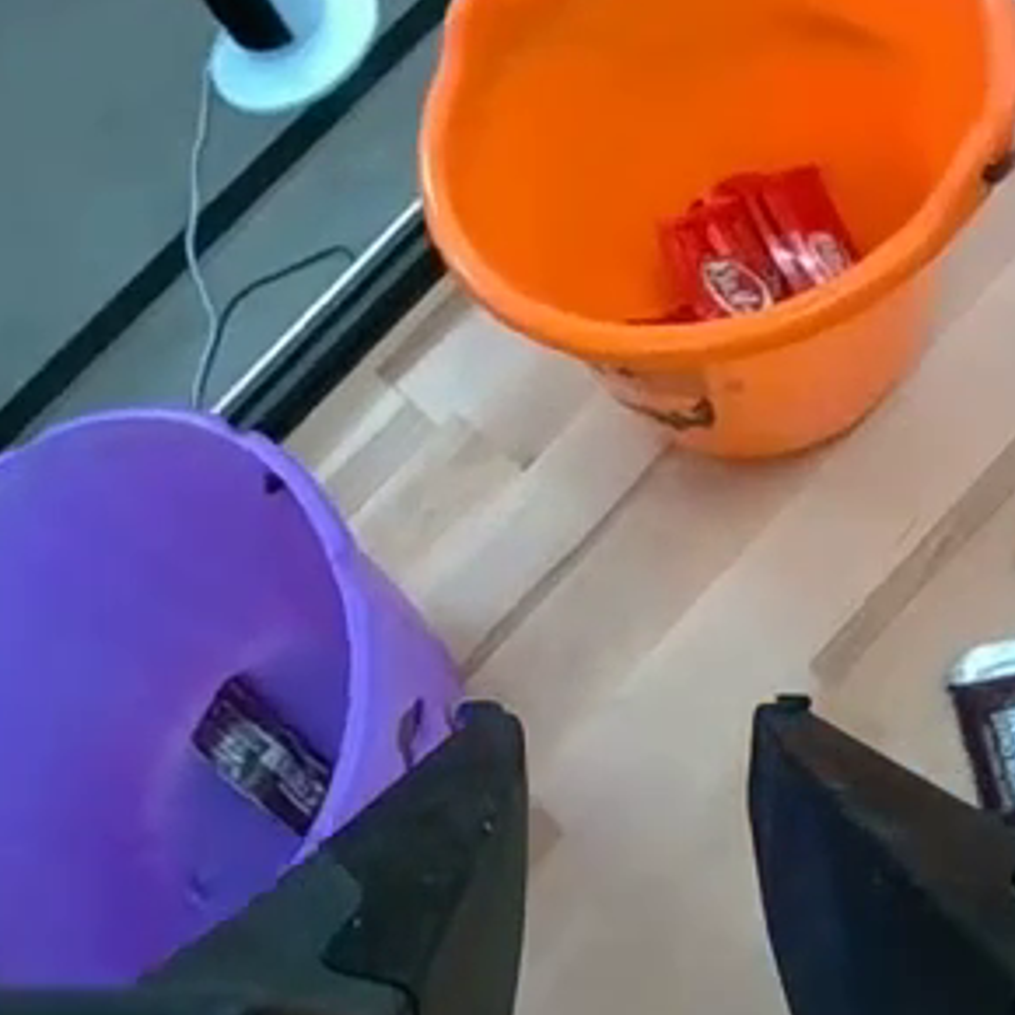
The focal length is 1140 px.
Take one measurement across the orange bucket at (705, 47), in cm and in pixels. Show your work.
Actual size ~ 15.5 cm
Edge pixels: (425, 183), (992, 183)
Size in pixels = 992 - 425 = 567 px
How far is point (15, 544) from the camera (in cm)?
36.0
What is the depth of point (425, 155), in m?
0.334
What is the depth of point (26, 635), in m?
0.377
